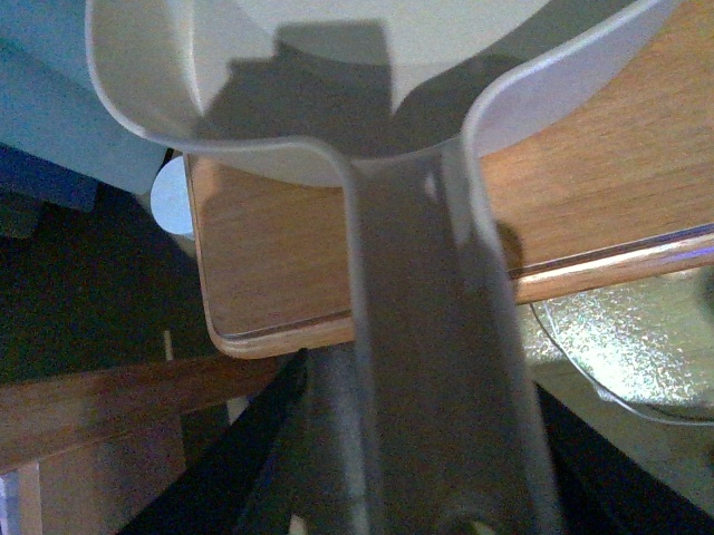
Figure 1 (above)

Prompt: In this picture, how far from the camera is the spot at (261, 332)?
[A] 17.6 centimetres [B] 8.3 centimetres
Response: [A]

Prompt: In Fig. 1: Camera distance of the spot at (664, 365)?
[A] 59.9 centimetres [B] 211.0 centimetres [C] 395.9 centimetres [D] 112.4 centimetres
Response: [A]

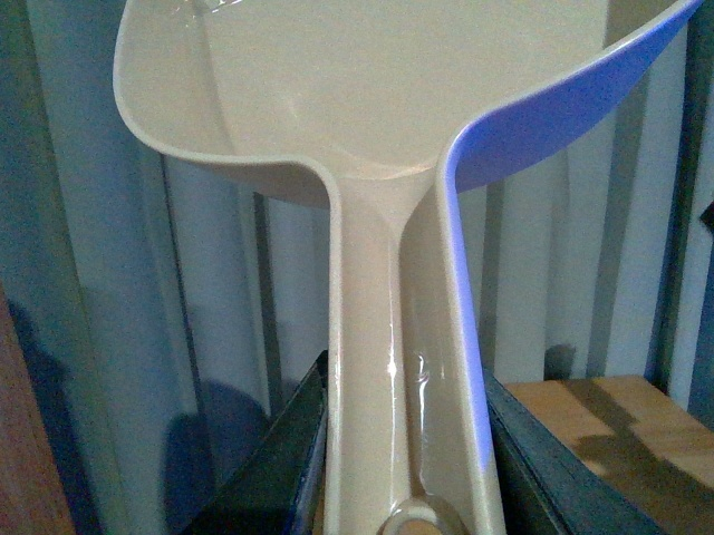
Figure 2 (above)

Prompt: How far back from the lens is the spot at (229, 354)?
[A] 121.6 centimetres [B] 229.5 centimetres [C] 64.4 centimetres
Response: [C]

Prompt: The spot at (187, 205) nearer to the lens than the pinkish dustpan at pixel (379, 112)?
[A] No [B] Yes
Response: [A]

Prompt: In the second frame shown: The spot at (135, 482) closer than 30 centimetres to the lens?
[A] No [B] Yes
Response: [A]

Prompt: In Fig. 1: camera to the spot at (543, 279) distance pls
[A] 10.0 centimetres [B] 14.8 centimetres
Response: [B]

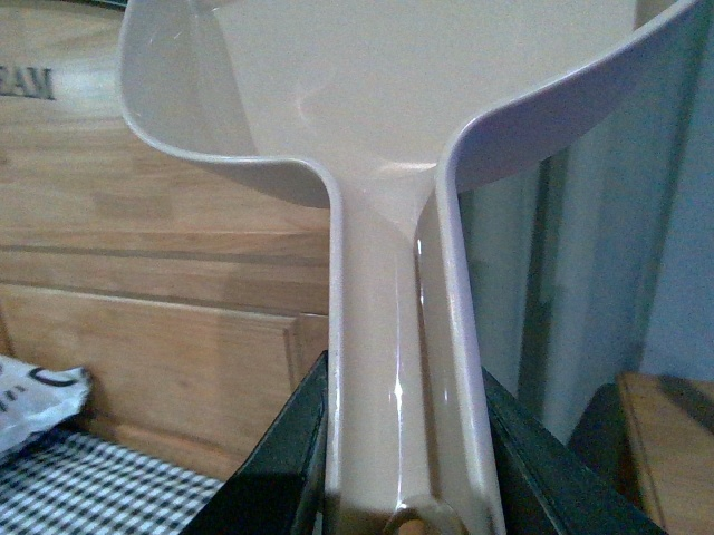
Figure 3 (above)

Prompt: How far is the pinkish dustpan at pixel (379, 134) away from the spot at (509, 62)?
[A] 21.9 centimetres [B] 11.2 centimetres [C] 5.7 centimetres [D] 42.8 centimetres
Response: [C]

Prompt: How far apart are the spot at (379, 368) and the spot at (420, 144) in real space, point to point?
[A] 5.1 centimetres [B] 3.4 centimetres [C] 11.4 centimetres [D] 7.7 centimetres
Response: [C]

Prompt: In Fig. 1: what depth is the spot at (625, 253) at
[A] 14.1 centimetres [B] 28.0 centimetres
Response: [A]

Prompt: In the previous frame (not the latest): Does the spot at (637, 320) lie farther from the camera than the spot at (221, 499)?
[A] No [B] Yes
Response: [B]

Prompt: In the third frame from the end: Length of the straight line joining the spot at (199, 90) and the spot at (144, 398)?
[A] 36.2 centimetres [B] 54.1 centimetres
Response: [A]

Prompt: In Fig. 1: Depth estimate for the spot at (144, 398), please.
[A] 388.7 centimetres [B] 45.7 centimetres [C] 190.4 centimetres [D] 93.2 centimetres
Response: [B]

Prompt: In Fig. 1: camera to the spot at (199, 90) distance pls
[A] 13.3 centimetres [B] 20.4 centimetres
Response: [B]

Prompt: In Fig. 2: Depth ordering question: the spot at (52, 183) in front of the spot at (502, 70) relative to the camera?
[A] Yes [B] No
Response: [B]

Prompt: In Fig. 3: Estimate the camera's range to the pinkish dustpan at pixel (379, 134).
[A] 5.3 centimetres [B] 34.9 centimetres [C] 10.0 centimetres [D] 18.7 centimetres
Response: [D]

